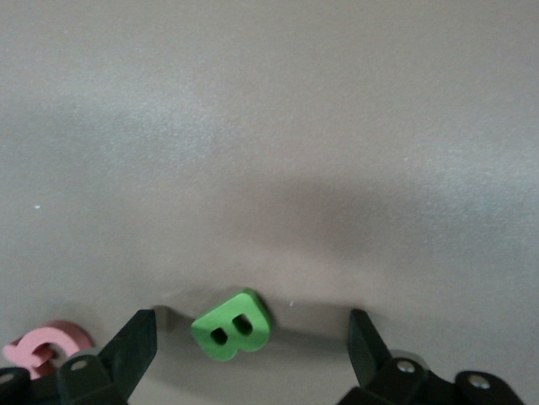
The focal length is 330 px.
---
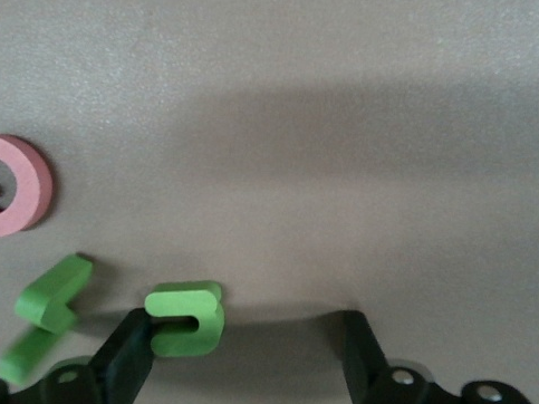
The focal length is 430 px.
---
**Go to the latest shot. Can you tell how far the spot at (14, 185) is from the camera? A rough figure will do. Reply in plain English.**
It's 0.14 metres away.

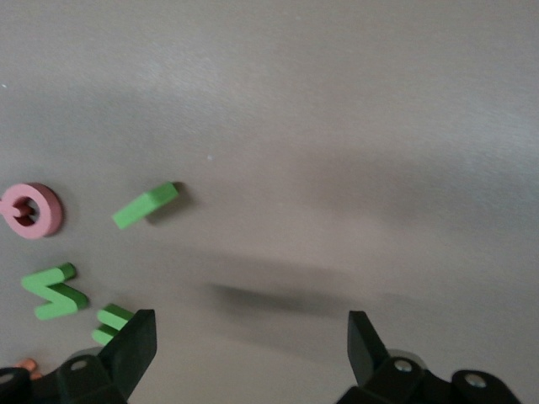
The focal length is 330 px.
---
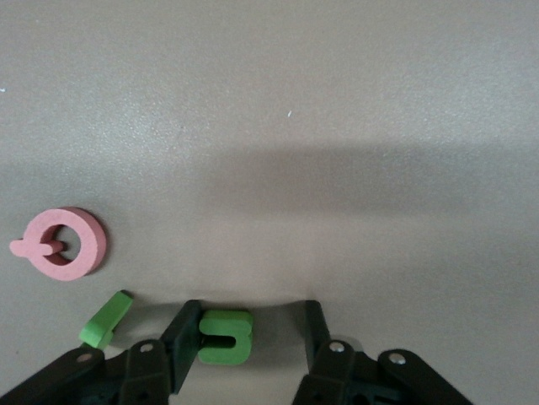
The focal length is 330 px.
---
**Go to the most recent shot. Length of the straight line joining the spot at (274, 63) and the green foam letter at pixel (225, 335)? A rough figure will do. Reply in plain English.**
Around 0.12 metres, point to point.

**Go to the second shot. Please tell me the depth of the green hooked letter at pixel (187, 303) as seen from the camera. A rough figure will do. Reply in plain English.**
It's 0.14 metres away.

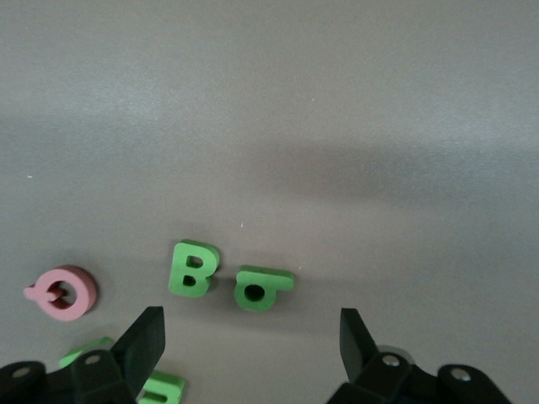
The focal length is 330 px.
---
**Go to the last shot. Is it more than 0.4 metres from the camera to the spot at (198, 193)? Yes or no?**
no

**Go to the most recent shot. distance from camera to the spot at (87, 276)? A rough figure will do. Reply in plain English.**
Roughly 0.19 metres from the viewpoint.

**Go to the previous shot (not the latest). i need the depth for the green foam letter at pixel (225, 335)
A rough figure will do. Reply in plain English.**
0.15 metres from the camera.

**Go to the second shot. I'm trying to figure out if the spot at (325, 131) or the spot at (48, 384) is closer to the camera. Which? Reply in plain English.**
The spot at (48, 384) is nearer the lens.

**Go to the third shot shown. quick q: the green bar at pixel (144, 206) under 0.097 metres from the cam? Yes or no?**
no

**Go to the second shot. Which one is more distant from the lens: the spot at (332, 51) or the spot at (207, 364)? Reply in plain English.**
The more distant is the spot at (207, 364).

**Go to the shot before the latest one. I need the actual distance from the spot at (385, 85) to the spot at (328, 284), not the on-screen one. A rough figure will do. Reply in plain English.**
My estimate is 0.09 metres.

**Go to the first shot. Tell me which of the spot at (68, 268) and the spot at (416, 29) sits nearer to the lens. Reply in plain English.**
The spot at (416, 29), it seems.

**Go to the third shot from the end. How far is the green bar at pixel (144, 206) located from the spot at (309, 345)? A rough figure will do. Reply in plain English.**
That's roughly 0.12 metres.

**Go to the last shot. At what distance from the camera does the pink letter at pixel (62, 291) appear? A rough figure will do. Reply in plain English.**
Maybe 0.20 metres.

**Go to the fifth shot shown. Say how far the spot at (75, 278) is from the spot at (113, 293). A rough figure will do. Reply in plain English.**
0.02 metres or so.

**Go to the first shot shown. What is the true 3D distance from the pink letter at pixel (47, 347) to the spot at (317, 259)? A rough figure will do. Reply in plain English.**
Straight line: 0.14 metres.

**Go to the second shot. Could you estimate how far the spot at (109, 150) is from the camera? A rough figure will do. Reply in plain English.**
Around 0.14 metres.

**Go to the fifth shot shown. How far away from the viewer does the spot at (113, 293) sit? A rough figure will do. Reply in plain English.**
Approximately 0.20 metres.

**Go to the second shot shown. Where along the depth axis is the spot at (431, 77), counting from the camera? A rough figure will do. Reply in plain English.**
Approximately 0.13 metres.

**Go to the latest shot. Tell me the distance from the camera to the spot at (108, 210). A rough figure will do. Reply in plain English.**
0.19 metres, roughly.

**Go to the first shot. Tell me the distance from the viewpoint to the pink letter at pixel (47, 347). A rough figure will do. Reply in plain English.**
It's about 0.16 metres away.

